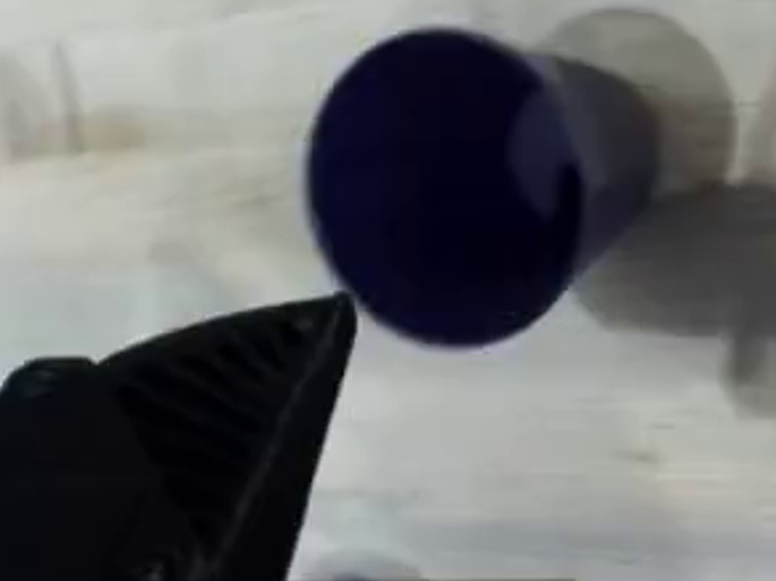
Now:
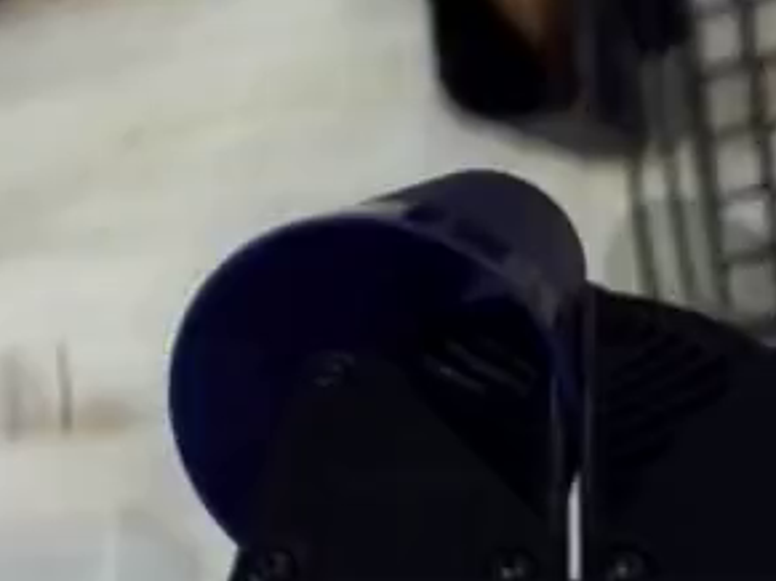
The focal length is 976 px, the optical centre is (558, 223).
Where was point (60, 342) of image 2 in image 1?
[57, 43]
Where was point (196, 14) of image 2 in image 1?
out of view
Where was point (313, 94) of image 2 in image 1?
out of view
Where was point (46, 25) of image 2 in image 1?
out of view
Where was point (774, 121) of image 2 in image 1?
out of view
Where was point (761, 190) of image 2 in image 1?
out of view
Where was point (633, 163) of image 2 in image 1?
out of view
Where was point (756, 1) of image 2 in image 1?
out of view
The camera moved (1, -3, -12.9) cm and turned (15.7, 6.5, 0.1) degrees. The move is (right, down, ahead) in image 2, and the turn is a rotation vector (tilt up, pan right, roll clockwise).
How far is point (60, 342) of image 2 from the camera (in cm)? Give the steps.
Match in image 1: (57, 43)
Lens distortion: small
Without the rotation = (57, 43) rotated by (-15.7, -6.5, -0.1) degrees = (-85, 311)
Parallax in x = -85 - 60 = -145 px
Pixels from centre = -85 - 558 = -643 px
Depth = (focal length · move right - pixels from centre · move ahead) / parallax = (976 · 1 - (-643) · (-12.9)) / (-145) = (976 - 8294.7) / (-145) = -7318.7 / (-145) = 50.5 cm
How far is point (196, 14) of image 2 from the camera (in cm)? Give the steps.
Match in image 1: out of view, so can't triangulate
Estimated depth ≈ 51.1 cm
